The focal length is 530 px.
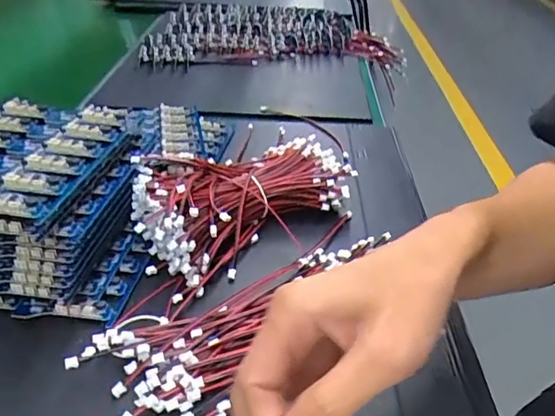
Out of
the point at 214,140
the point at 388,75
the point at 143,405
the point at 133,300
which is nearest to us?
the point at 143,405

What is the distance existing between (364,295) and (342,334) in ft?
0.063

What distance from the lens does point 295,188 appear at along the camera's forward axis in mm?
475

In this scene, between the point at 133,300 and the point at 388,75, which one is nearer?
the point at 133,300

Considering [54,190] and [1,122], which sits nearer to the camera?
[54,190]

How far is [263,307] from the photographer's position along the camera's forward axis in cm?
36.2

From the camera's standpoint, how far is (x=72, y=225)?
13.58 inches

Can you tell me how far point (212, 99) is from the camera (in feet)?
2.629

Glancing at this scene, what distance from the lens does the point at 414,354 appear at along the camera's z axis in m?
0.218

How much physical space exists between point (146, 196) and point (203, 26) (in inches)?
24.67

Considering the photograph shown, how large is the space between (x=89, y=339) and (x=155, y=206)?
105 millimetres

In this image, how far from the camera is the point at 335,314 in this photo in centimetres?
22.9

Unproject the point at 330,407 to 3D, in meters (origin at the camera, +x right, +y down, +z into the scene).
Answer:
(0.021, 0.080, 0.212)

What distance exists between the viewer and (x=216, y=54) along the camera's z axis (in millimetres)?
862

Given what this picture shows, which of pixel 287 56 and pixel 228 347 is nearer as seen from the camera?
pixel 228 347

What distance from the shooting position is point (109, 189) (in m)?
0.392

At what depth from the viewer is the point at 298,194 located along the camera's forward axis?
0.475 meters

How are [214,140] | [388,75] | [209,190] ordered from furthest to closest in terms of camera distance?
[388,75] → [214,140] → [209,190]

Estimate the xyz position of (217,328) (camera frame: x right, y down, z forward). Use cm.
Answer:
(-3.9, 7.8, 34.6)

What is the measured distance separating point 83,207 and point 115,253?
0.212ft

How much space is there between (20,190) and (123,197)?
9.3 centimetres

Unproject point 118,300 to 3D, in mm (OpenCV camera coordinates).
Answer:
(-114, 66, 383)

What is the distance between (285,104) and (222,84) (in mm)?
118
